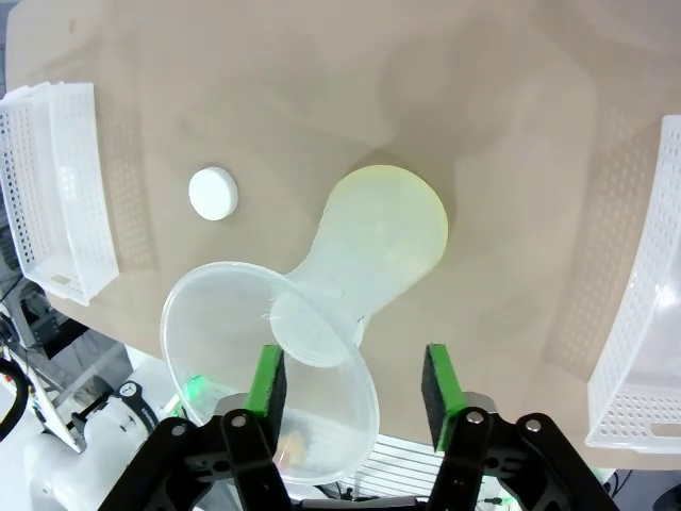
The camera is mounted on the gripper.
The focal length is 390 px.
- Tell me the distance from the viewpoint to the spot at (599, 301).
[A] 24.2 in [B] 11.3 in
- [B]
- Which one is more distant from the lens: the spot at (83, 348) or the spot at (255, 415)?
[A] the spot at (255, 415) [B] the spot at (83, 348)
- [B]
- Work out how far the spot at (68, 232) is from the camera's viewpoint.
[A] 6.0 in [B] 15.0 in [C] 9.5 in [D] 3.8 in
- [B]
